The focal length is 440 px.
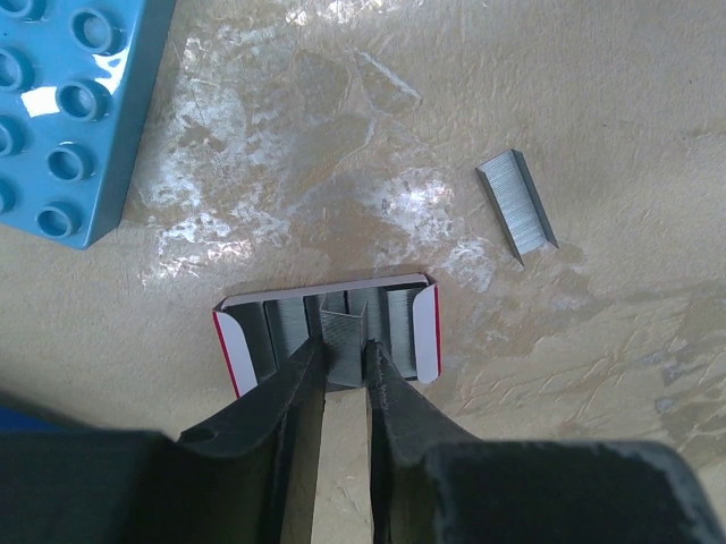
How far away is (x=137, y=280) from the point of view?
14.4 centimetres

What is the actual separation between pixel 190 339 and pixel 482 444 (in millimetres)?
141

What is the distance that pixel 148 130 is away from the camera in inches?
4.96

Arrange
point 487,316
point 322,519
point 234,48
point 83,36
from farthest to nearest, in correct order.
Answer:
point 322,519, point 487,316, point 234,48, point 83,36

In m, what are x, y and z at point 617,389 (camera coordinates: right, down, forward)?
(0.102, 0.047, 0.180)

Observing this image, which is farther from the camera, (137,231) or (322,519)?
(322,519)

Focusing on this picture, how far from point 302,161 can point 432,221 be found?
4.5 centimetres

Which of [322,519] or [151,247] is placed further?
[322,519]

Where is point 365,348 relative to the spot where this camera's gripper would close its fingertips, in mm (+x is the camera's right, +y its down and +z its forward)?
(7, -2, -11)

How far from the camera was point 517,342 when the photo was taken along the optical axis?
16.7 cm

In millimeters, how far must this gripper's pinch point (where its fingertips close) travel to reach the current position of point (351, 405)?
36

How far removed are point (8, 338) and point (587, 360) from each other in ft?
0.691

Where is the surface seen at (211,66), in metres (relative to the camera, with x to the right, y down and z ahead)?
(-0.044, -0.058, 0.120)

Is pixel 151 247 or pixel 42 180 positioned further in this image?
pixel 151 247

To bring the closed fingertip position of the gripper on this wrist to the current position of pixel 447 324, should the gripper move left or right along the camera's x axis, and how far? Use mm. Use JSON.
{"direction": "right", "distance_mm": 36}

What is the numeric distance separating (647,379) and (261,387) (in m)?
0.161

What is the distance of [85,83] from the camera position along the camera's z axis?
0.100 meters

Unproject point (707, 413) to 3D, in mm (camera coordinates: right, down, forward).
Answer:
(147, 60, 190)

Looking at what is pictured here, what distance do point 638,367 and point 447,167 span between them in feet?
0.383

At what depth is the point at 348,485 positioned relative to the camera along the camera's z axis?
191 millimetres

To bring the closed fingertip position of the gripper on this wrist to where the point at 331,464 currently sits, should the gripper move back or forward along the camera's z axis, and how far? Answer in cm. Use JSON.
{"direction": "forward", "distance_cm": 3.7}

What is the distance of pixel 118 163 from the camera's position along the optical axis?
11.7 cm

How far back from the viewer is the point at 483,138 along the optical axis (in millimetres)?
134

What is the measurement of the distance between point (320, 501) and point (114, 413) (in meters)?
0.093

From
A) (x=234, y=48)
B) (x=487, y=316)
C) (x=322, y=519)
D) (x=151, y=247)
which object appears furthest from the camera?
(x=322, y=519)

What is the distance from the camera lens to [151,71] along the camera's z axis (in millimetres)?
116

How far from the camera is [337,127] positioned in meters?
0.130
